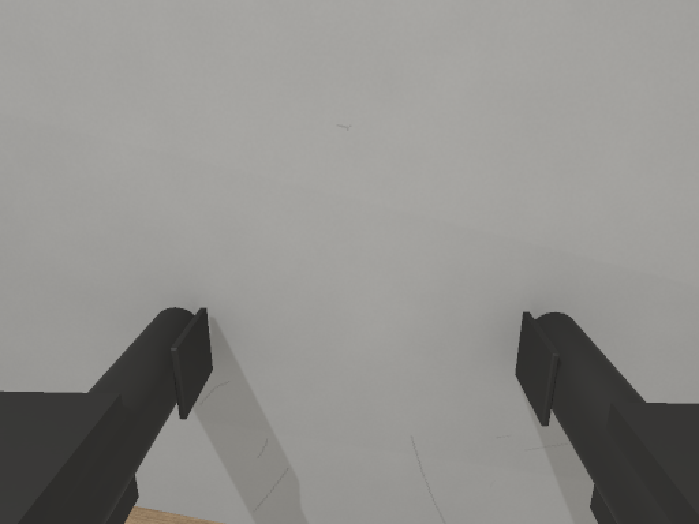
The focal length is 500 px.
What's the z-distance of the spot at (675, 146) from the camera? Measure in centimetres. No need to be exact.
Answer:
12 cm or so.
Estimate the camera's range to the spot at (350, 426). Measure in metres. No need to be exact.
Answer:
About 0.15 m from the camera.
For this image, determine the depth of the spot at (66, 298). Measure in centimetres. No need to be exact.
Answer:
That's 14 cm.
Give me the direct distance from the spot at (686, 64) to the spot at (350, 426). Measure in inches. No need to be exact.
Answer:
That's roughly 5 in.
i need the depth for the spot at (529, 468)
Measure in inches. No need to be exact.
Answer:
I'd estimate 6 in.
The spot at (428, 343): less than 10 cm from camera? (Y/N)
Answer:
N
